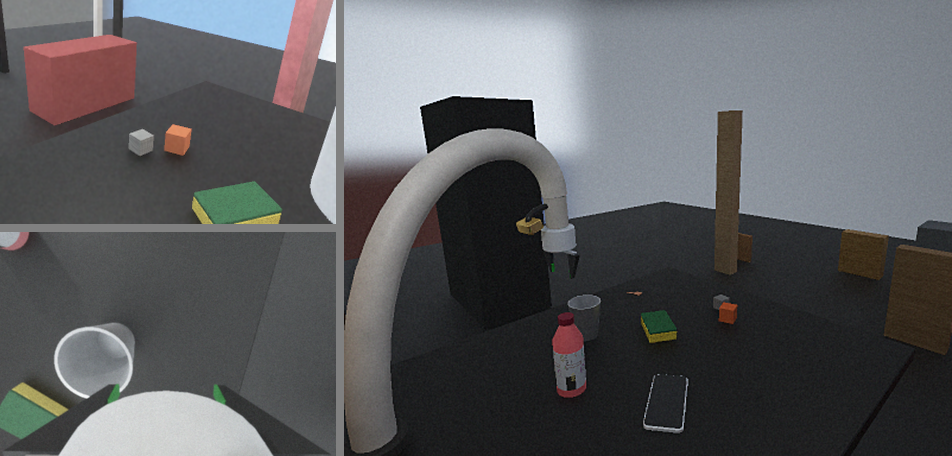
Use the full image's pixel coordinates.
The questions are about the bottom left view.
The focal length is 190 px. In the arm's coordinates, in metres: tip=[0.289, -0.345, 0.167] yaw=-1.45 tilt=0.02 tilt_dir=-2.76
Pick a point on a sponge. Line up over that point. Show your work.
Sponge: pixel (26, 411)
Spot straight below the gripper: (166, 339)
Gap right in the picture ≈ -0.209 m
Gap up in the picture ≈ -0.106 m
Picture right, in the arm's axes = (cos(yaw), sin(yaw)) = (cos(-1.45), sin(-1.45)) = (0.121, -0.993)
Picture up, in the arm's axes = (-sin(yaw), cos(yaw)) = (0.993, 0.121)
Move = gap right × picture right + gap up × picture up = -0.209 × (0.121, -0.993) + (-0.106) × (0.993, 0.121) = (-0.131, 0.195) m
Goal = tip + move = (0.289, -0.345) + (-0.131, 0.195) = (0.158, -0.150) m
Length of the move = √((-0.131)² + 0.195²) = 0.235 m
Lined up already (within 0.02 m)? 0.235 ≥ 0.02, so no
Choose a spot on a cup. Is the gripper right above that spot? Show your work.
Cup: pixel (95, 358)
Spot straight below the gripper: (166, 339)
Gap right in the picture ≈ -0.098 m
Gap up in the picture ≈ -0.020 m
Picture right, in the arm's axes = (cos(yaw), sin(yaw)) = (cos(-1.45), sin(-1.45)) = (0.121, -0.993)
Picture up, in the arm's axes = (-sin(yaw), cos(yaw)) = (0.993, 0.121)
Move = gap right × picture right + gap up × picture up = -0.098 × (0.121, -0.993) + (-0.020) × (0.993, 0.121) = (-0.032, 0.095) m
Goal = tip + move = (0.289, -0.345) + (-0.032, 0.095) = (0.257, -0.250) m
Length of the move = √((-0.032)² + 0.095²) = 0.100 m
Lined up (within 0.02 m)? 0.100 ≥ 0.02, so no
